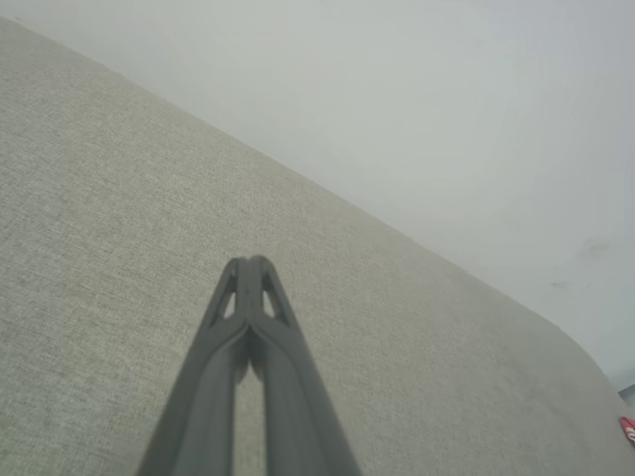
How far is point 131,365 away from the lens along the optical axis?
178 mm

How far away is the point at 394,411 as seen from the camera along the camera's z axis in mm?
269

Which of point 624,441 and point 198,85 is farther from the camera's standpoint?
point 198,85

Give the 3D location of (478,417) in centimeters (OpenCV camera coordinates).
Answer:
(12.9, 14.5, 32.1)

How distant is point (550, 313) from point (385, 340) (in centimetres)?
75.2

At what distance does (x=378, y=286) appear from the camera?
373 millimetres

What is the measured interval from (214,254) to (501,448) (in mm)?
272

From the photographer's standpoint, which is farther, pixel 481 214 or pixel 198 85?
pixel 481 214

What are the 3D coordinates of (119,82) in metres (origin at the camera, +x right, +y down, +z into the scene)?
(-0.219, -0.174, 0.392)

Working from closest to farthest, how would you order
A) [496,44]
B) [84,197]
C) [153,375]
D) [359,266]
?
[153,375], [84,197], [359,266], [496,44]

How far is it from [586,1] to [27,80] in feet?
2.296

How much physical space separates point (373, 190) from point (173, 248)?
511mm

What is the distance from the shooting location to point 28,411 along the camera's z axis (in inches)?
5.52

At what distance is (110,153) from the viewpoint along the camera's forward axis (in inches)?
11.07

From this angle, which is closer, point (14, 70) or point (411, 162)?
point (14, 70)

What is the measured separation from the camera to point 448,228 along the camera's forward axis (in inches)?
30.09

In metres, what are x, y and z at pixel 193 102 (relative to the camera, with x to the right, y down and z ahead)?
(-0.204, -0.224, 0.599)

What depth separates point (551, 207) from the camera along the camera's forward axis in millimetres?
747

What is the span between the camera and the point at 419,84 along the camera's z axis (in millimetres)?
606

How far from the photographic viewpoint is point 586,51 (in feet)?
1.947

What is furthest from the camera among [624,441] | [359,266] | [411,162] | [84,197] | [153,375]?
[411,162]

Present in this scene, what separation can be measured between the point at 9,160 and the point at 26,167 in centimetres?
1.1
